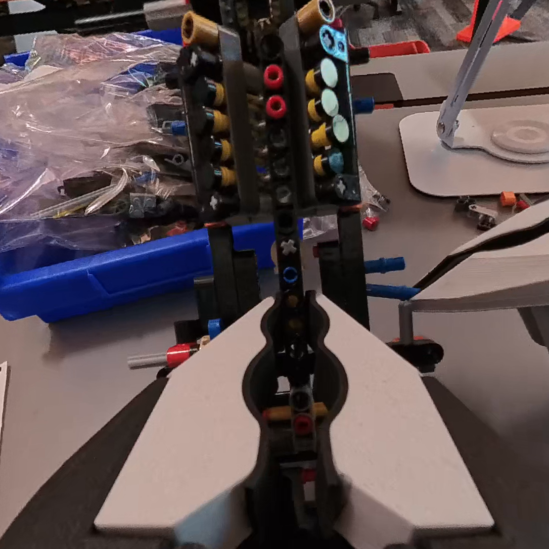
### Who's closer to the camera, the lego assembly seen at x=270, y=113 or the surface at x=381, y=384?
Comparing the lego assembly seen at x=270, y=113 with the surface at x=381, y=384, the nearer to the camera is the surface at x=381, y=384.

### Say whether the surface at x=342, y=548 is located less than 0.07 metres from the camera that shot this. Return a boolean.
False

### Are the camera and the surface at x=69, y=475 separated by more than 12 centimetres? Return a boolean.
False

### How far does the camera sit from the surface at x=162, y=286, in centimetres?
The camera is separated from the surface at x=162, y=286 by 29.2 centimetres.

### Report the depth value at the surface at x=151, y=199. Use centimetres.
The surface at x=151, y=199 lies at roughly 28.4 centimetres from the camera.

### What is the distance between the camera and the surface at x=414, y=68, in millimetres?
The surface at x=414, y=68 appears at a camera distance of 590 millimetres.

